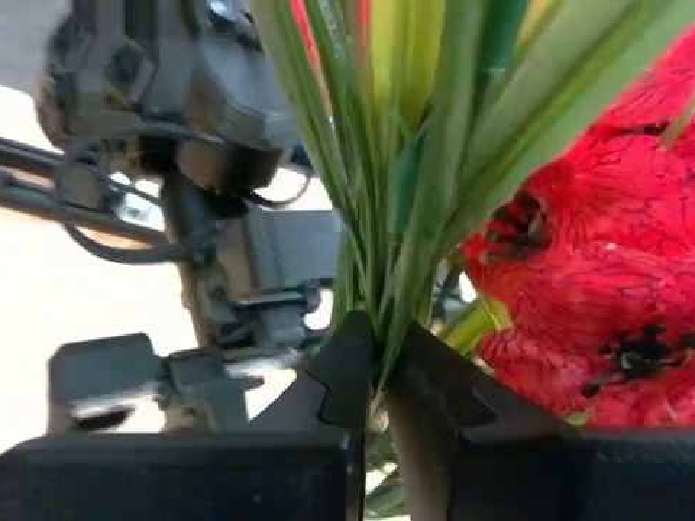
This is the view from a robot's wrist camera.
Query: How much distance separates the camera from point (61, 313)?
Result: Point (61, 313) sits about 0.359 meters away.
Query: What is the Euclidean distance between point (225, 314) and point (61, 313)?
Result: Somewhere around 0.215 meters.
Query: Length of the straight line joining point (413, 255) and point (183, 455)?
Result: It comes to 0.065 meters.
Query: What's the z-distance of point (225, 314) from the camera?
Result: Looks like 0.221 meters.
Query: From the camera, how far is point (427, 110)?
Result: That's 0.085 meters.
Query: For this image, is point (2, 466) less than 0.02 meters away from the camera? Write 1 for yes and 0 for no.
Result: 0
